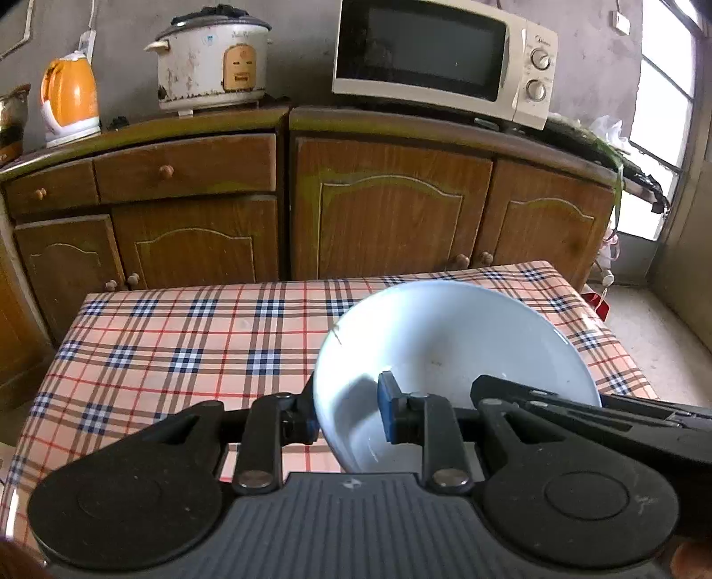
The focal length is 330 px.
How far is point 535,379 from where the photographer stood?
14.6 centimetres

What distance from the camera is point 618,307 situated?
53.65 inches

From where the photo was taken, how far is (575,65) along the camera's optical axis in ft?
2.520

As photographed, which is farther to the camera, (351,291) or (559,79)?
(559,79)

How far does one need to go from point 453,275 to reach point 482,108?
0.348 metres

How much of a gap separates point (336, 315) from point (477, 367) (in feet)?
0.998

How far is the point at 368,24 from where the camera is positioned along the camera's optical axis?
1.451 feet

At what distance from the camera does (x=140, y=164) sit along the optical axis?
464 mm

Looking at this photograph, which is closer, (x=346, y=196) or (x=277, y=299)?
(x=277, y=299)

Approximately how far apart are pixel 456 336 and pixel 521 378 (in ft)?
0.138

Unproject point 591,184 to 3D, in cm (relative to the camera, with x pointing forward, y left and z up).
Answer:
(56.9, -52.9, 26.7)

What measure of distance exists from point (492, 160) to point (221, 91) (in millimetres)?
565

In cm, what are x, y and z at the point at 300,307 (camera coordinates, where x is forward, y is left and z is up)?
(46.6, 7.7, -0.6)

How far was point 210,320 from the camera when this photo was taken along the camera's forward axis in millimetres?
427

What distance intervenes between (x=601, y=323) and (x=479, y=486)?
59.8 centimetres

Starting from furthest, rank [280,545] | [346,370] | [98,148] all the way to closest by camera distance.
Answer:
[98,148] → [346,370] → [280,545]

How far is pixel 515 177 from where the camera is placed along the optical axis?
564 mm

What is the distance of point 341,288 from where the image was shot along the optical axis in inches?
20.18

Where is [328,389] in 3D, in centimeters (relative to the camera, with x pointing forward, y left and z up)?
(12.6, 1.0, -3.3)

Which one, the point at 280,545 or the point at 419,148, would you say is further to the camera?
the point at 419,148

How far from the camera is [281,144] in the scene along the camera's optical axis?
505 mm

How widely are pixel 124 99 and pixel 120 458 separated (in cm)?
118.9

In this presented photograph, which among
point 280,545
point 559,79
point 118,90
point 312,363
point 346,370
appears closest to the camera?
point 280,545
